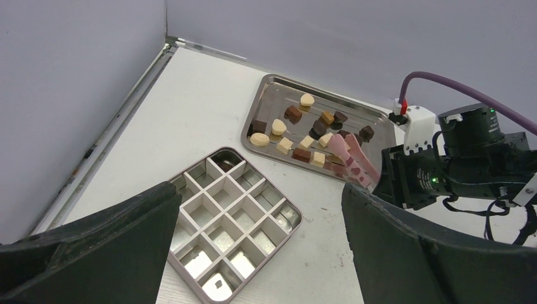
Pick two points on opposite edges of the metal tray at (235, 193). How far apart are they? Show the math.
Physical span ~ 19.0 cm
Edges: (173, 267), (262, 175)
Apparent span = sqrt((262 - 173)**2 + (267 - 175)**2) = 128 px
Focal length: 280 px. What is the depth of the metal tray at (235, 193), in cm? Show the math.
Depth = focal length * physical span / apparent span = 280 * 19.0 / 128 = 41.6 cm
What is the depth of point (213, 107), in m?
0.591
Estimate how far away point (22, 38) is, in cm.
31.7
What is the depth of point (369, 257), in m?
0.108
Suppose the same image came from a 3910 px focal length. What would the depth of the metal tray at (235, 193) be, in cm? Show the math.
Depth = focal length * physical span / apparent span = 3910 * 19.0 / 128 = 580.4 cm
